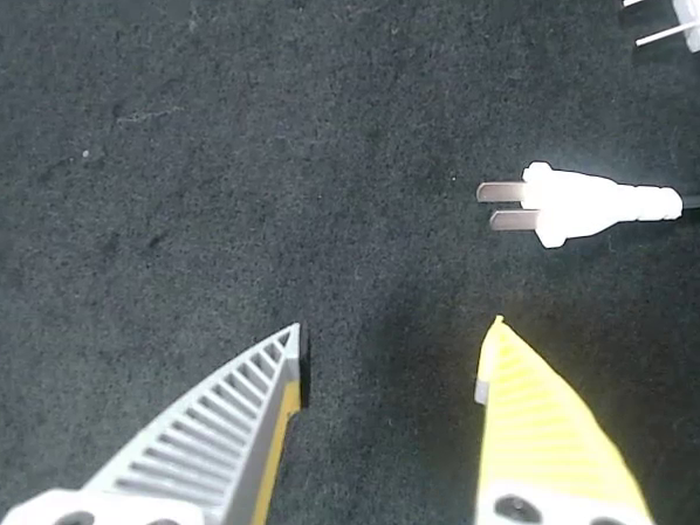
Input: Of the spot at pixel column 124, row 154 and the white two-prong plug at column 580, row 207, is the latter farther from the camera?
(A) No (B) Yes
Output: (A) No
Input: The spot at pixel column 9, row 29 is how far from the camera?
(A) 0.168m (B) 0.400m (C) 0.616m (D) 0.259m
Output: (A) 0.168m
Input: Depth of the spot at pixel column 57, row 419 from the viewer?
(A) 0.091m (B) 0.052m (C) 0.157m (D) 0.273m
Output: (C) 0.157m
